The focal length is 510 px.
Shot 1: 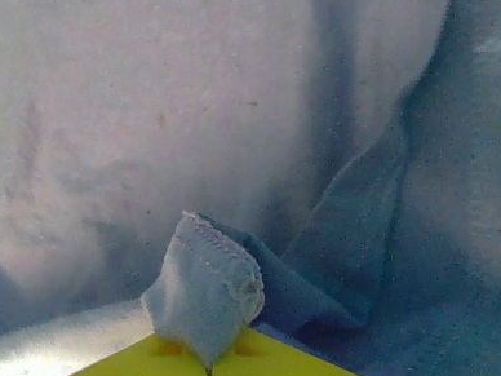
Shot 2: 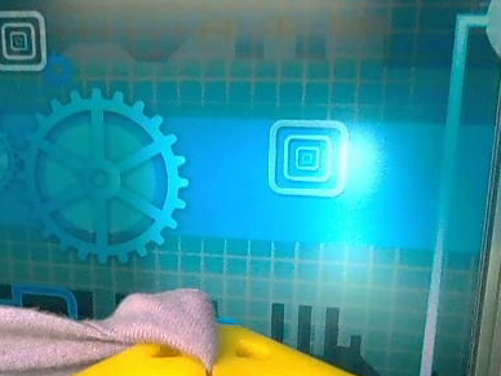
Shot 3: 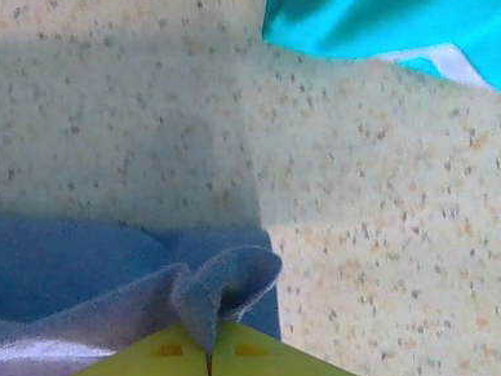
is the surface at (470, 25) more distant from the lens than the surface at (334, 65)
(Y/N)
N
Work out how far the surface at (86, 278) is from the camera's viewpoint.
16.9 cm
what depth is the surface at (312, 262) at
19.1 cm
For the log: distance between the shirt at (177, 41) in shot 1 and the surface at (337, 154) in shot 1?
7.8 cm
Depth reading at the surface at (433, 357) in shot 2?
82.8 cm
